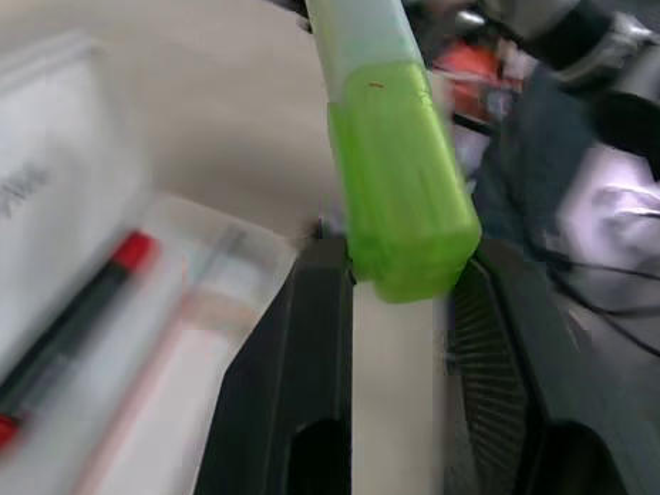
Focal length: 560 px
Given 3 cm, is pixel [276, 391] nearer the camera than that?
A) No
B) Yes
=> A)
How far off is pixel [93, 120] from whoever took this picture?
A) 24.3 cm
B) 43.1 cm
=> A)
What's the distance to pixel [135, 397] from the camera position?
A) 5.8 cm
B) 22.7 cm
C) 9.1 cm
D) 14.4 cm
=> B)
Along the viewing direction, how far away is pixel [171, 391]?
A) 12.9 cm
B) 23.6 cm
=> B)
